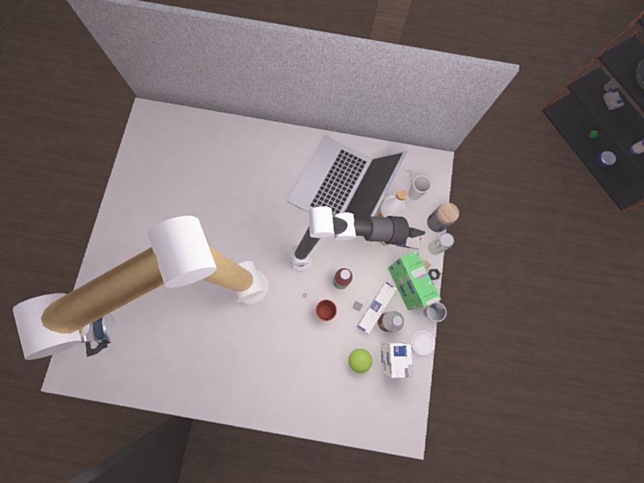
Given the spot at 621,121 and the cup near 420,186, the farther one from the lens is the spot at 621,121.
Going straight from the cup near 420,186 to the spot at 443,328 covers 0.89m.
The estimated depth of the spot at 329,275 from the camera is 1.40m.
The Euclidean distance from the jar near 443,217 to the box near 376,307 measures 0.39m.
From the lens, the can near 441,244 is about 1.30m away.
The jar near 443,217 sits 1.32m from the camera.
